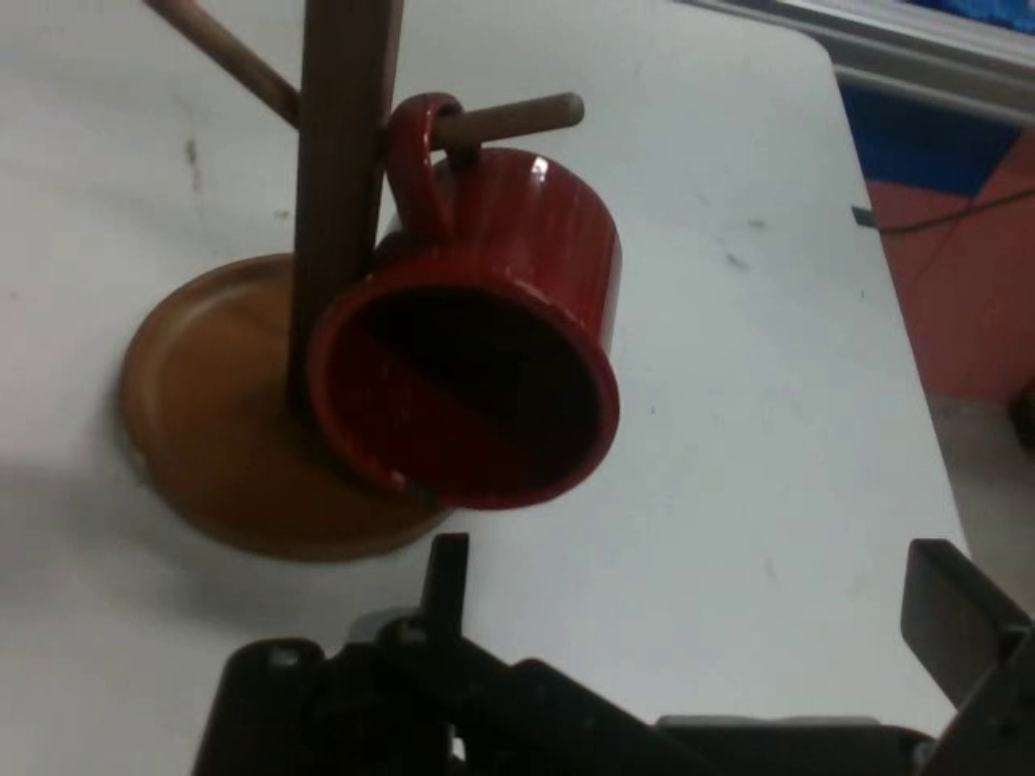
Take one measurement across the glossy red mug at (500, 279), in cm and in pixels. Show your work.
Physical size ≈ 12.1 cm
Opposite edges: (427, 490), (543, 159)
Apparent size = √((543 − 427)² + (490 − 159)²) = 351 px
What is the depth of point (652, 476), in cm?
42.7
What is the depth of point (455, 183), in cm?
32.2
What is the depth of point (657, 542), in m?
0.405
